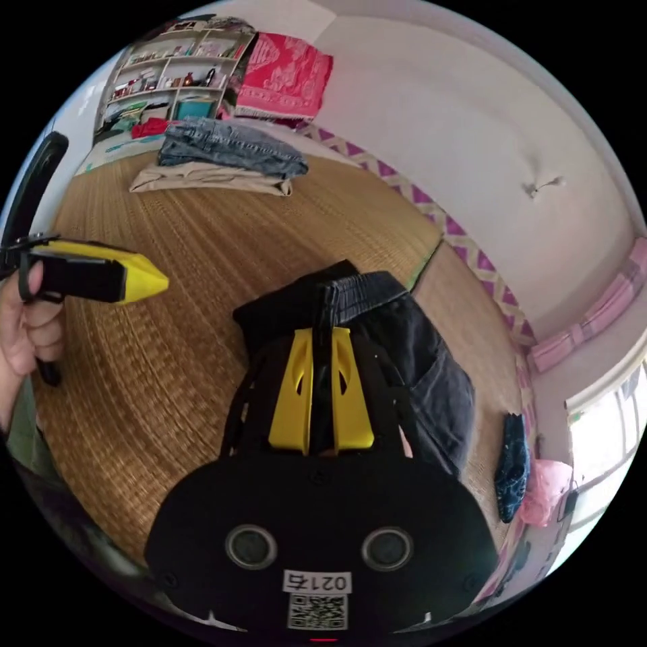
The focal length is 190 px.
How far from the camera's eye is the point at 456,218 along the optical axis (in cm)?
200.0

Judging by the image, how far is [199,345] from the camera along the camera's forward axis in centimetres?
28.8

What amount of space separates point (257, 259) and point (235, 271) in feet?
0.232

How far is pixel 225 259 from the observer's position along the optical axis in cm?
39.4

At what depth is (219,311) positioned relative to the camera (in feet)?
1.097

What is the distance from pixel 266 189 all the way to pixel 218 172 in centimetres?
19.9

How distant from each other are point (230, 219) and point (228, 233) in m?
0.072

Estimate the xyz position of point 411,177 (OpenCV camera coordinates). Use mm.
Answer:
(1313, -2121, 2042)

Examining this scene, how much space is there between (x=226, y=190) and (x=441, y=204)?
280.3 cm

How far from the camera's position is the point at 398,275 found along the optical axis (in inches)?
28.76

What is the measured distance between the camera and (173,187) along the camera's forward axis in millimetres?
424

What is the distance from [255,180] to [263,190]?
5.2 cm

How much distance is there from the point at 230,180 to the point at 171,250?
1.307 ft

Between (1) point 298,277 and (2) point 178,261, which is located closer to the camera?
(2) point 178,261

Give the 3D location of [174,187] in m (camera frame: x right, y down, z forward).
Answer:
(-0.492, -0.470, 0.426)

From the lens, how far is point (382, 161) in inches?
83.25

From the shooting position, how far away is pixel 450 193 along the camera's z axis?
6.114 ft

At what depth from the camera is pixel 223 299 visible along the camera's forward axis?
34.9 cm

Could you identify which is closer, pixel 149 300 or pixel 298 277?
pixel 149 300

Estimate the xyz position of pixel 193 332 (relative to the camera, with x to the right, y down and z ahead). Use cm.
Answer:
(-21.9, 1.0, 29.2)
